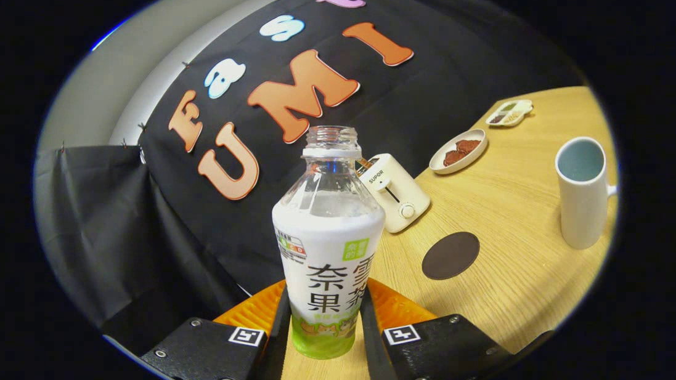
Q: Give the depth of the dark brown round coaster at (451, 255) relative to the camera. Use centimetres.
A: About 25.9 cm from the camera.
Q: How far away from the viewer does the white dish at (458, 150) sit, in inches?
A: That's 19.8 in.
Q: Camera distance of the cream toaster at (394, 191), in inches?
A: 15.5 in.
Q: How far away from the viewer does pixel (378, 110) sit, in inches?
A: About 24.9 in.
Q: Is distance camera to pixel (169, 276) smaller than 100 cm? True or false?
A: True
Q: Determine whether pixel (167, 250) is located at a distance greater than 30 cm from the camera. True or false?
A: True
